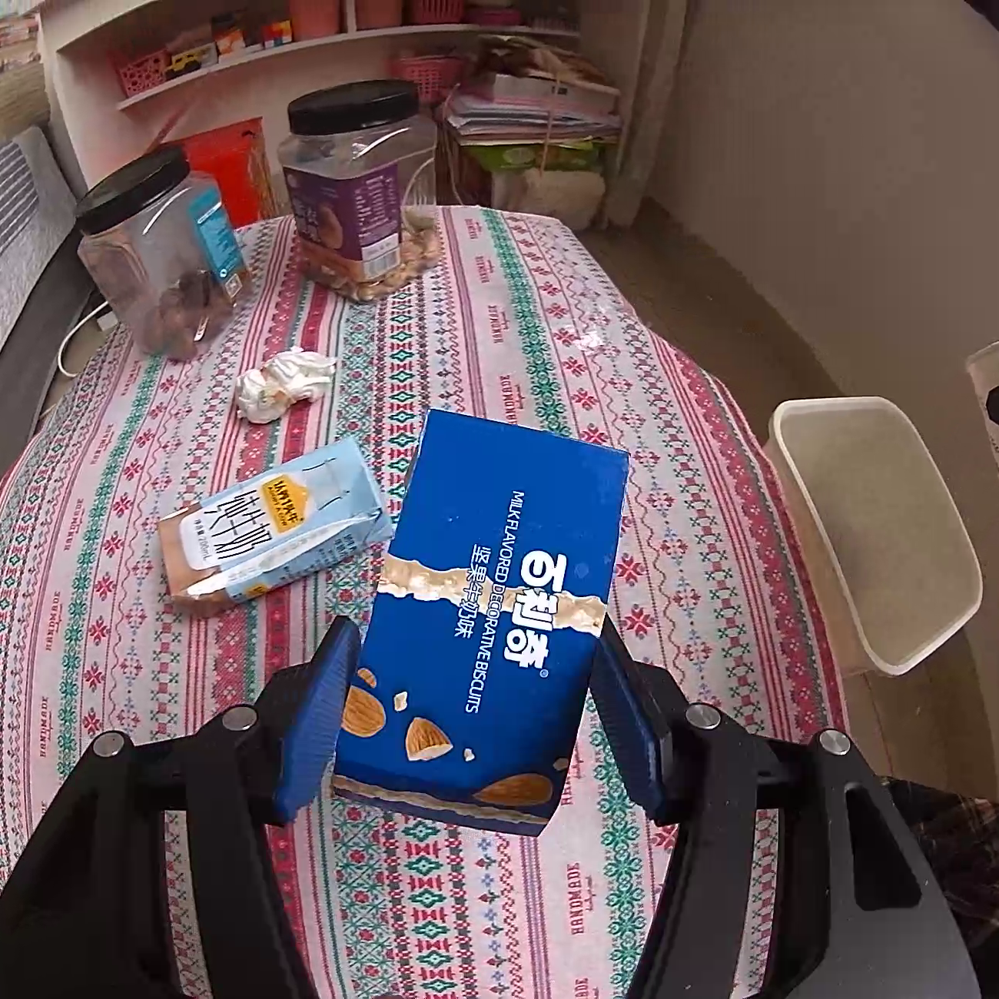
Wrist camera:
Judging by the image, how wide do you think the blue biscuit box seen at (x=466, y=691) is, in millimeters? Format: JSON
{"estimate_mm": 51}
I'd like the distance from the camera to the blue biscuit box seen at (x=466, y=691). In millimeters, please. Format: JSON
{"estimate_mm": 99}
